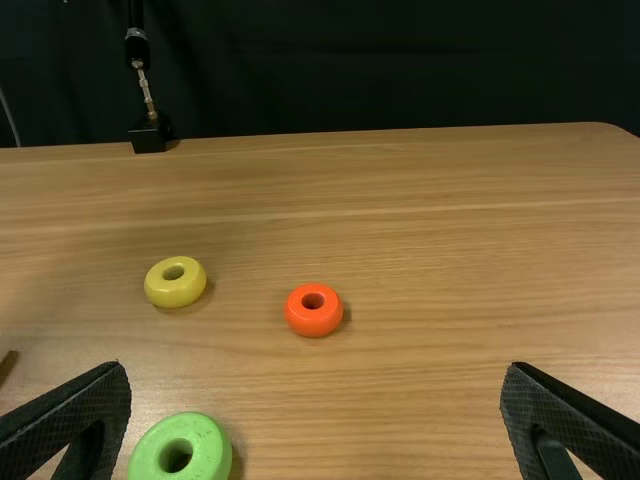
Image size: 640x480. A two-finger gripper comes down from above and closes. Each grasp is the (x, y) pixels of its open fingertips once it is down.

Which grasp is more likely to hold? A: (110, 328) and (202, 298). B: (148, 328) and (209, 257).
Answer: B

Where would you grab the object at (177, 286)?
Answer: [[134, 303], [218, 274]]

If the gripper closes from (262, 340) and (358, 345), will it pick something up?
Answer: No

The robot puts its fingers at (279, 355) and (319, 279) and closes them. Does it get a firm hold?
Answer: Yes

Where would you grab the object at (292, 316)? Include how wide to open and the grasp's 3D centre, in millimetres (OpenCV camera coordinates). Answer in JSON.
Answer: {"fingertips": [[271, 320], [357, 315]], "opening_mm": 65, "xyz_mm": [1, 57, 294]}

